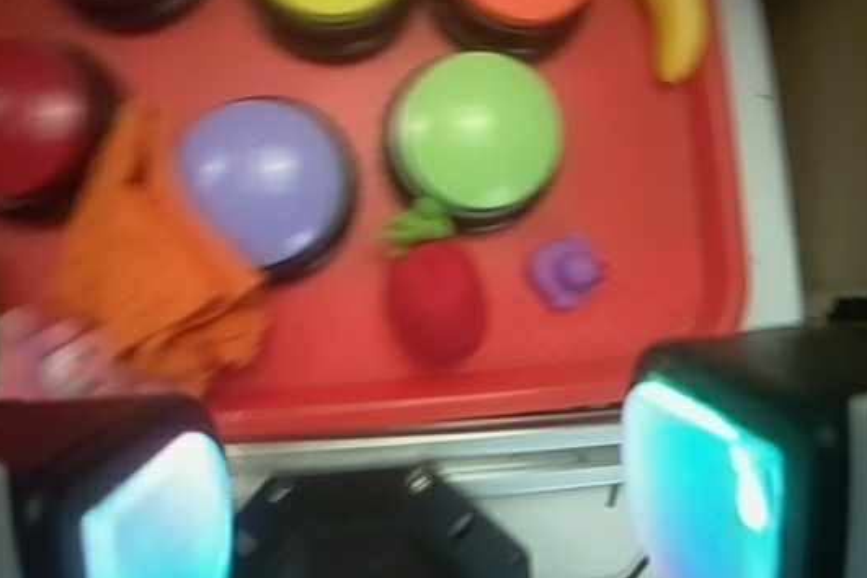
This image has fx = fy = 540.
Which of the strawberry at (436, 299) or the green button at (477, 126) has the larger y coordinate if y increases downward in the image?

The strawberry.

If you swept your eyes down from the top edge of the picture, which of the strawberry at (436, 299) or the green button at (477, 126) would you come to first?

The green button.

